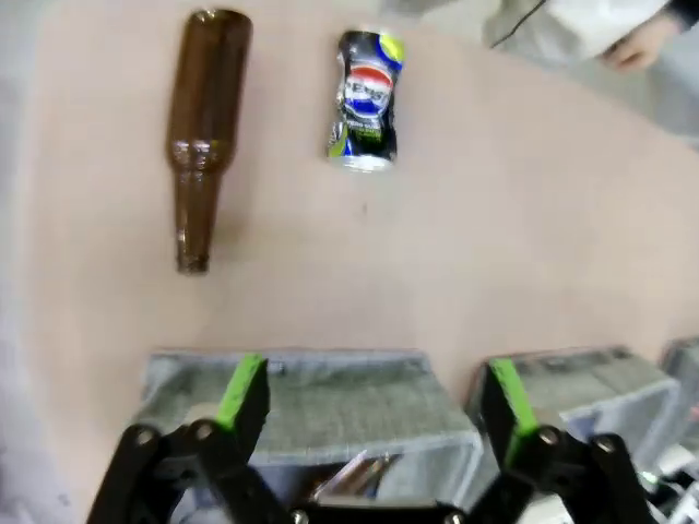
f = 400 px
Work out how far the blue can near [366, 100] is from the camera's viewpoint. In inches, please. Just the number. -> 10.9
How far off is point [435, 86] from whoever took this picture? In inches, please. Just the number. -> 12.9
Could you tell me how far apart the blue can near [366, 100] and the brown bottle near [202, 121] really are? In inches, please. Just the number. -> 4.7
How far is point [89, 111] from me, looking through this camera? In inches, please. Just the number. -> 10.3
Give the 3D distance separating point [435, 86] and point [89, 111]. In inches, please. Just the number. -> 11.9
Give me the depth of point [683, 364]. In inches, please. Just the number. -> 18.2
